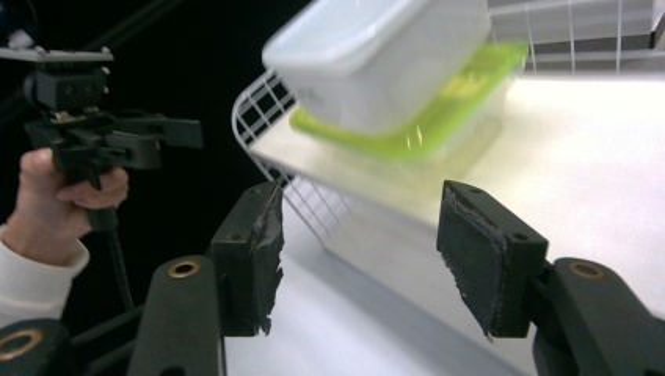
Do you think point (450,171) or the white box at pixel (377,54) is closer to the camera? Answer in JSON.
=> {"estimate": "white box at pixel (377,54)"}
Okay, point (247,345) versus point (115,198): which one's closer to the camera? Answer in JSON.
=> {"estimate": "point (115,198)"}
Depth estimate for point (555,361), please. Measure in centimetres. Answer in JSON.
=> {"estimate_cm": 6.4}
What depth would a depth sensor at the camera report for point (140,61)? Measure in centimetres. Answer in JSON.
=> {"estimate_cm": 100.9}
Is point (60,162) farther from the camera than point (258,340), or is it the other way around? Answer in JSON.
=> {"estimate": "point (258,340)"}
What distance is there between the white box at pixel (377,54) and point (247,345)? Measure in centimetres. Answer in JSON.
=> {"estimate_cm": 42.8}
